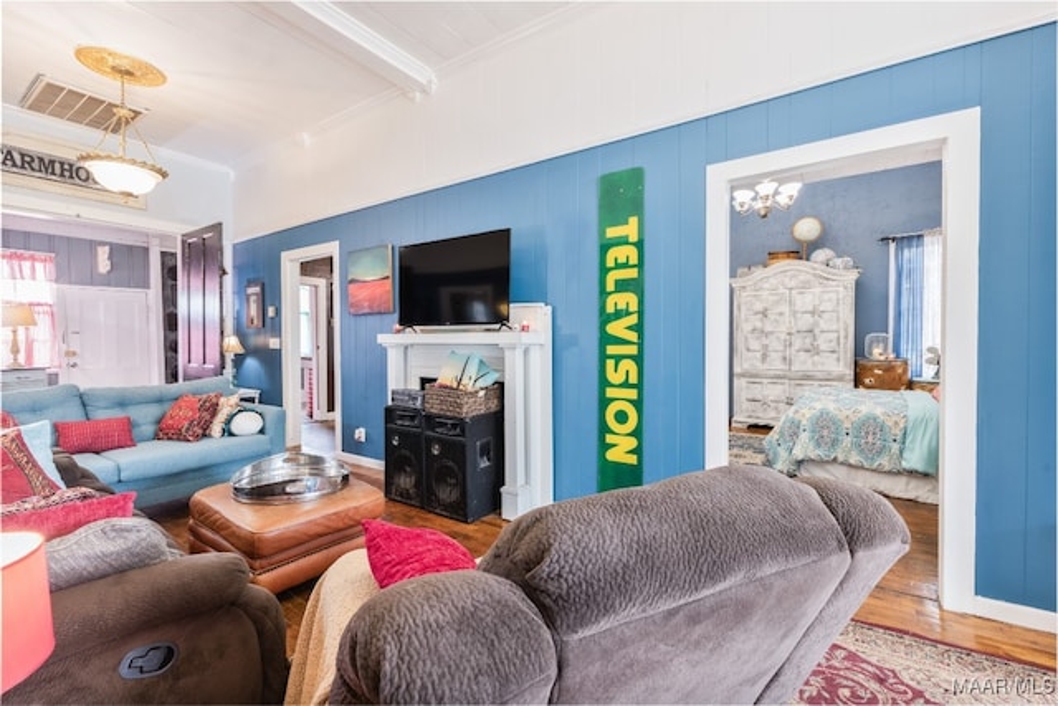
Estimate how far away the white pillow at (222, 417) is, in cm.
360.9
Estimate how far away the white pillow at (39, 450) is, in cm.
223.8
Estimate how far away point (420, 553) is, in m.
0.97
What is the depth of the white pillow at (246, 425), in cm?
361.3
